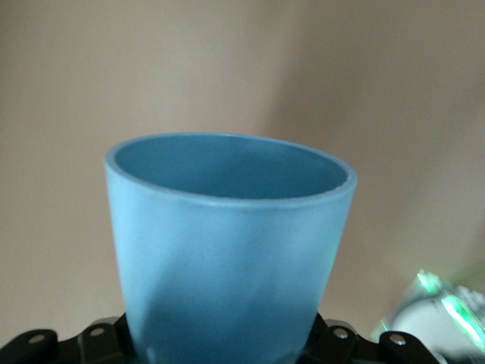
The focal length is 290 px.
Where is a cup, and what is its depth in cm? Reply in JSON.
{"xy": [228, 221], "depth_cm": 7.6}
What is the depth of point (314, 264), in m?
0.094
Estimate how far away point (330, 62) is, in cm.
44.3
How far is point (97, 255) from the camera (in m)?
0.534
